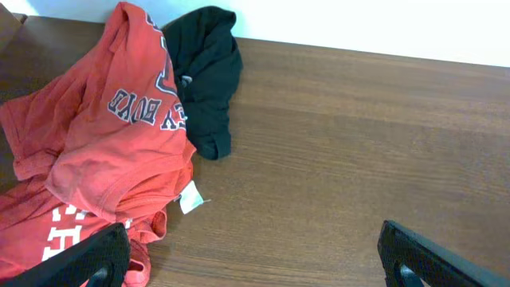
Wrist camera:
Q1. Which one is more distant from the lens: the small white label seen at x=192, y=199 or the black garment?
A1. the black garment

Q2. Determine the physical width of the small white label seen at x=192, y=199. Round it.
A2. ~3 centimetres

Q3. Give me the direct distance from the black garment seen at x=201, y=41 to the small white label seen at x=192, y=199. Round it.
A3. ~26 centimetres

